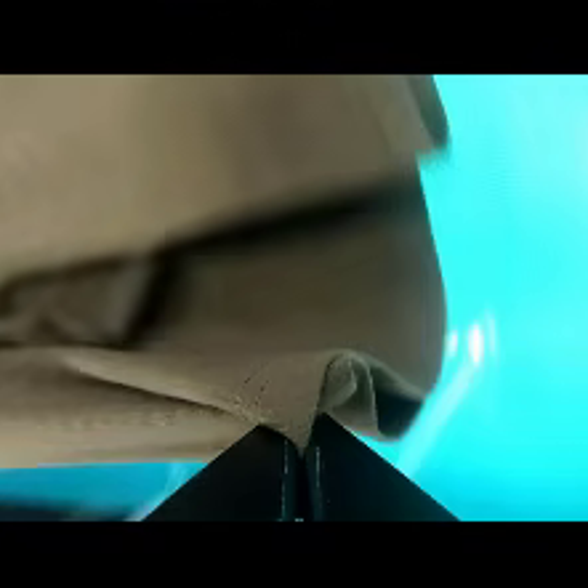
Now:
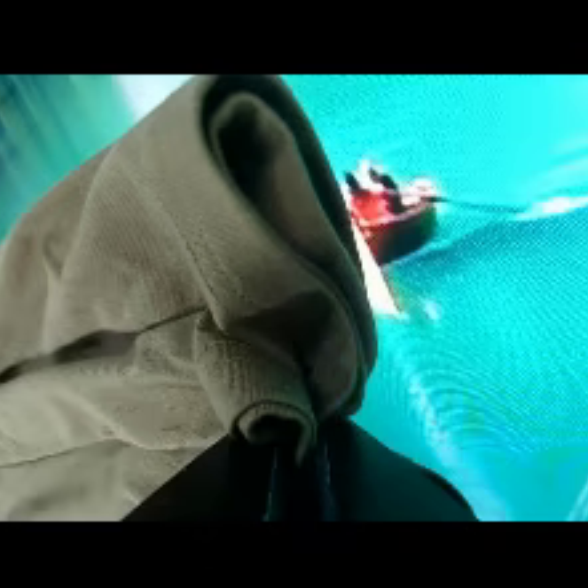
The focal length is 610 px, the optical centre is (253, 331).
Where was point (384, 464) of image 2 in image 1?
on the gripper
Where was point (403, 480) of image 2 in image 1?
on the gripper
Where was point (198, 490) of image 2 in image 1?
on the gripper
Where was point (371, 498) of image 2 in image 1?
on the gripper
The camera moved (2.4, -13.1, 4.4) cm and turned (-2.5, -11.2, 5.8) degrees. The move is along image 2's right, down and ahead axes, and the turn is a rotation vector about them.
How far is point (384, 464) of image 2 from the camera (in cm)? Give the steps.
Match in image 1: it moves with the camera, so can't triangulate
Depth ≈ 12.5 cm
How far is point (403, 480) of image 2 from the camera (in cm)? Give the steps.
Match in image 1: it moves with the camera, so can't triangulate
Depth ≈ 11.7 cm
